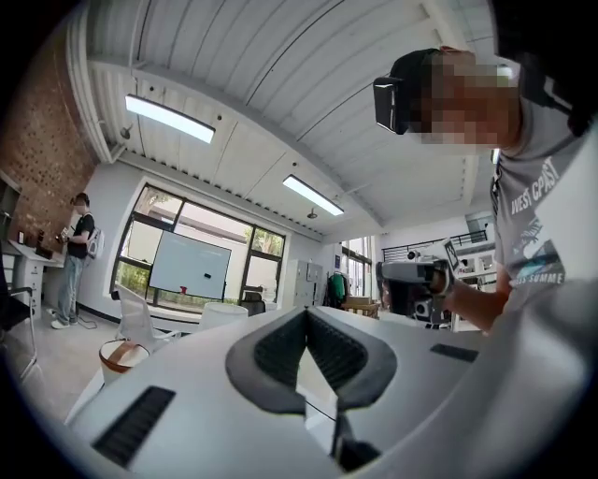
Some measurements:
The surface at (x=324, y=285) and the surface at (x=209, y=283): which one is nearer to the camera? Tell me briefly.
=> Looks like the surface at (x=209, y=283).
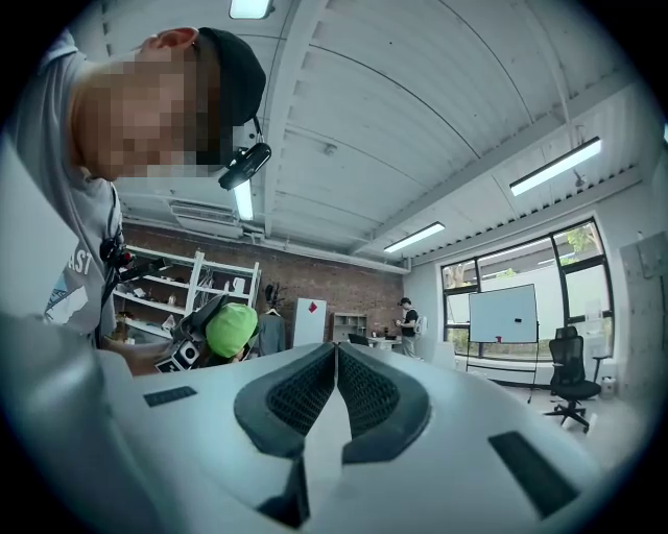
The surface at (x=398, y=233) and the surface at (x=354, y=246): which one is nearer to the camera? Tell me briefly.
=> Looks like the surface at (x=398, y=233).
